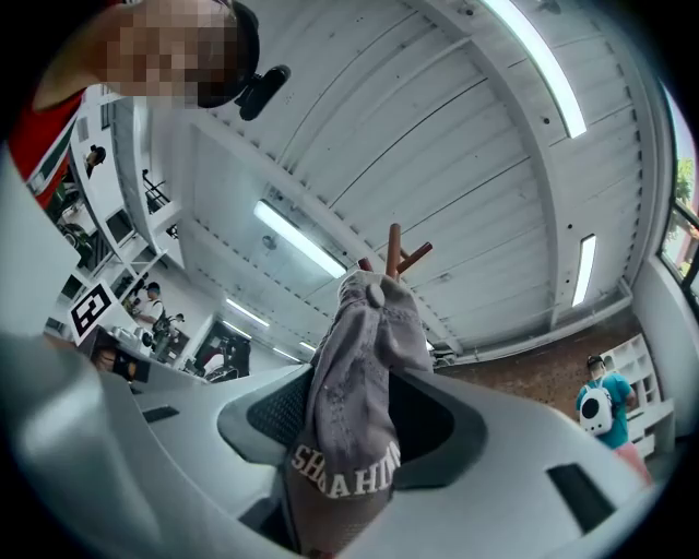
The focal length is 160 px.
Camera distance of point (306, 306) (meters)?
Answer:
Approximately 3.363 meters.
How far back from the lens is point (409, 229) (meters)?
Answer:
It's 1.633 meters away.
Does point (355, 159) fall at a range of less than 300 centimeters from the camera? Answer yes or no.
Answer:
yes
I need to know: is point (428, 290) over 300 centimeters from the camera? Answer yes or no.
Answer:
no
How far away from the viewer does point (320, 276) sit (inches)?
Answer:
I'd estimate 101.3 inches.
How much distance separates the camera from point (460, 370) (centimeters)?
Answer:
About 282.7 centimeters.
